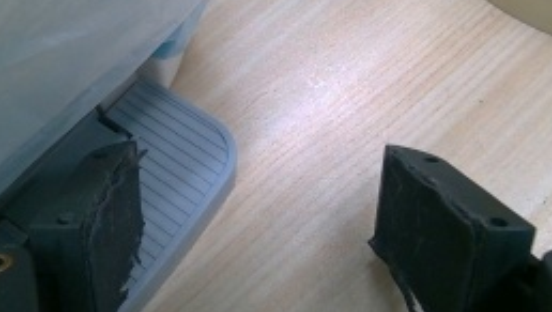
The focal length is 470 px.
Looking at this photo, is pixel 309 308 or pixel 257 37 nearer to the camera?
pixel 309 308

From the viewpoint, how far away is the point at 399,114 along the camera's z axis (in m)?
0.140

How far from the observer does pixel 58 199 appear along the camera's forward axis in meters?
0.074

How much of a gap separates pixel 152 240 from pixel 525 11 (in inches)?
5.50

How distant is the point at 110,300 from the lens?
76mm

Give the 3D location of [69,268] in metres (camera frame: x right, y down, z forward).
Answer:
(-0.031, 0.017, 0.067)

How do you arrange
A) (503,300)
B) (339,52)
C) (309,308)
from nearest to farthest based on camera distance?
(503,300), (309,308), (339,52)

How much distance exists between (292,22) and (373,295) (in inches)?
3.72

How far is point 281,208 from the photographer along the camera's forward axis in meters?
0.126

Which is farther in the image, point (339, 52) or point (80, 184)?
point (339, 52)

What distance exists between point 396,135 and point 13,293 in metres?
0.110

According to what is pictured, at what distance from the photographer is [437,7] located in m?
0.162

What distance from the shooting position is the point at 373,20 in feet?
0.525

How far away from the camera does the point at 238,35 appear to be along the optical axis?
0.526 feet

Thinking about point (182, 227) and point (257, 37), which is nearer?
point (182, 227)

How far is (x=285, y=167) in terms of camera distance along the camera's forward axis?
132mm

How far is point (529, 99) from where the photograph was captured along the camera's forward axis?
0.464 ft

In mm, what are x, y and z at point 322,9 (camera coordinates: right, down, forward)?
(15, -51, 164)

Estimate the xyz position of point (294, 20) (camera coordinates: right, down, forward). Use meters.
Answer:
(0.006, -0.047, 0.162)

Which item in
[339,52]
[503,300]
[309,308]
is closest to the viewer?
[503,300]

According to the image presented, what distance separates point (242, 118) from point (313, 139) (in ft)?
0.075

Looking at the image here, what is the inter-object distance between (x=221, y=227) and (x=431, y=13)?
3.96 inches
